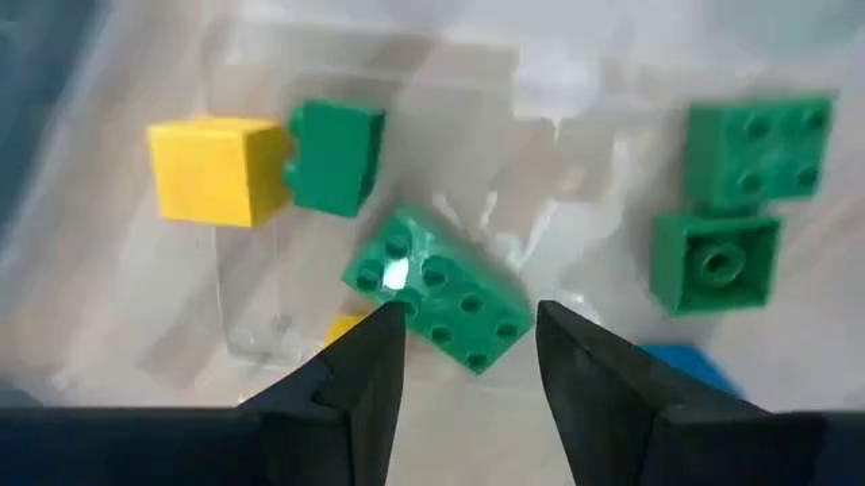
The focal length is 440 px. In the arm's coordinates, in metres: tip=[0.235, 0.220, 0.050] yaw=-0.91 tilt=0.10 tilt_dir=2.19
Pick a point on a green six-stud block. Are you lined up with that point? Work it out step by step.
Green six-stud block: at (439, 292)
Going straight down, the gripper lands at: (476, 277)
Offset right in the image ~ -0.011 m
Offset up in the image ~ -0.005 m
Image right, in the arm's axes = (cos(yaw), sin(yaw)) = (cos(-0.91), sin(-0.91)) = (0.614, -0.790)
Image up, in the arm's axes = (-sin(yaw), cos(yaw)) = (0.790, 0.614)
Move = offset right * image right + offset up * image up = -0.011 * (0.614, -0.790) + (-0.005) * (0.790, 0.614) = (-0.011, 0.006) m
Goal = tip + move = (0.235, 0.220) + (-0.011, 0.006) = (0.224, 0.226) m
Length of the move = sqrt((-0.011)**2 + 0.006**2) = 0.013 m
Lined up (within 0.02 m)? 0.013 < 0.02, so yes
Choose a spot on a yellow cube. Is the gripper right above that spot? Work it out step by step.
Yellow cube: at (215, 170)
Going straight down, the gripper lands at: (476, 277)
Offset right in the image ~ -0.075 m
Offset up in the image ~ 0.034 m
Image right, in the arm's axes = (cos(yaw), sin(yaw)) = (cos(-0.91), sin(-0.91)) = (0.614, -0.790)
Image up, in the arm's axes = (-sin(yaw), cos(yaw)) = (0.790, 0.614)
Move = offset right * image right + offset up * image up = -0.075 * (0.614, -0.790) + 0.034 * (0.790, 0.614) = (-0.019, 0.080) m
Goal = tip + move = (0.235, 0.220) + (-0.019, 0.080) = (0.216, 0.300) m
Length of the move = sqrt((-0.019)**2 + 0.080**2) = 0.082 m
Lined up (within 0.02 m)? 0.082 >= 0.02, so no
